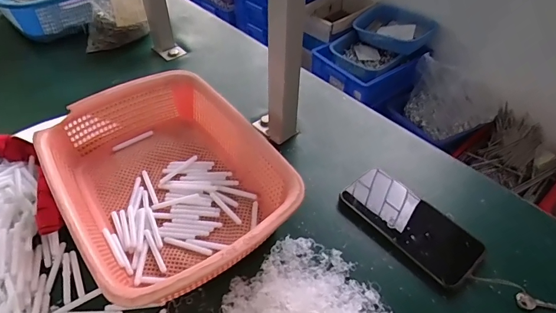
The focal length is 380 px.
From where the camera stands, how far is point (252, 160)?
18.33 inches

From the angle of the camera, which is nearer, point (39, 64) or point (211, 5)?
point (39, 64)

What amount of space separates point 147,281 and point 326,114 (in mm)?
376

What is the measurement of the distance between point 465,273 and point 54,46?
0.797m

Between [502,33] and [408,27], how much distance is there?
0.371 metres

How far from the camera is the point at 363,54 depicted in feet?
4.659

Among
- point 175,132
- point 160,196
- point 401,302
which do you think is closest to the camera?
point 401,302

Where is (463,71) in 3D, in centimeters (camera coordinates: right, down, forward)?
(57.2, -26.2, 117.3)

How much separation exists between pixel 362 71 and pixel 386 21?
28.4cm

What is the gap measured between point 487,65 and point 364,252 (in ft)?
3.677

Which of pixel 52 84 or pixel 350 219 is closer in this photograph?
pixel 350 219

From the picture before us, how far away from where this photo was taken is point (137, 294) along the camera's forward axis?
31.9 cm

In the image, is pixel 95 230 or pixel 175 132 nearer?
pixel 95 230

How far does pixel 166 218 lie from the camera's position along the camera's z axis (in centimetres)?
44.8

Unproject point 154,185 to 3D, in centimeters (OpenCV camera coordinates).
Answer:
(-15.6, 3.7, 48.0)

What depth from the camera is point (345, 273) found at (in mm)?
403

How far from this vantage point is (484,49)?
1238mm

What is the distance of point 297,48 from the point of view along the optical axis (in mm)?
443

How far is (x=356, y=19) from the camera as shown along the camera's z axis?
1424mm

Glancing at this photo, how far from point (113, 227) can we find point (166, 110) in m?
0.189

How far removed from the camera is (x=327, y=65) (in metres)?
1.412

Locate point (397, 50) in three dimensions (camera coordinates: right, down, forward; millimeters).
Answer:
(432, -383, 1371)

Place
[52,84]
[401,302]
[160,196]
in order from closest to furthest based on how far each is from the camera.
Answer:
[401,302] → [160,196] → [52,84]
